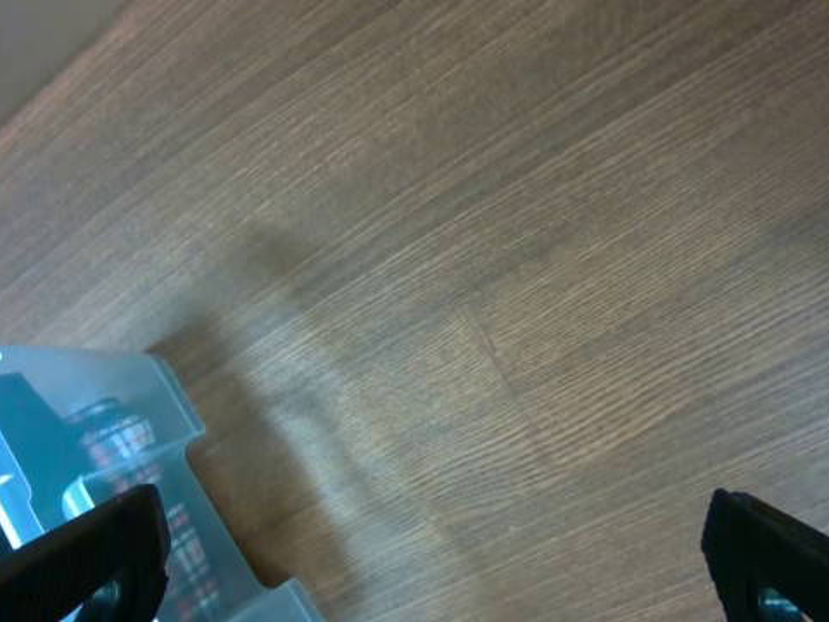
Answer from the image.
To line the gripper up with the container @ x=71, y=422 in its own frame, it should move 19 cm left and 10 cm down.
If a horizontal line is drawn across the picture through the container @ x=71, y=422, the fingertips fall below it.
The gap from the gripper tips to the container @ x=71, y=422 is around 27 cm.
